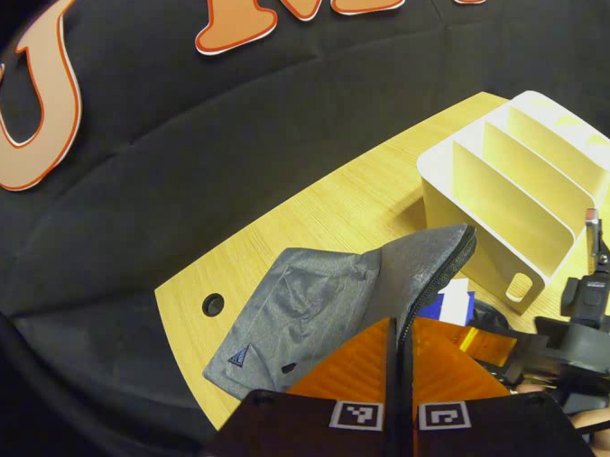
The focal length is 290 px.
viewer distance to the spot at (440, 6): 38.3 cm.
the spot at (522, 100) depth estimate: 38.6 cm.
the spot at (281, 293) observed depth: 47.3 cm.
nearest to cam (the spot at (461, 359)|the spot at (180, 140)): The spot at (461, 359).
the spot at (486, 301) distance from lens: 37.0 cm.
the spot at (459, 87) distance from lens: 66.2 cm.
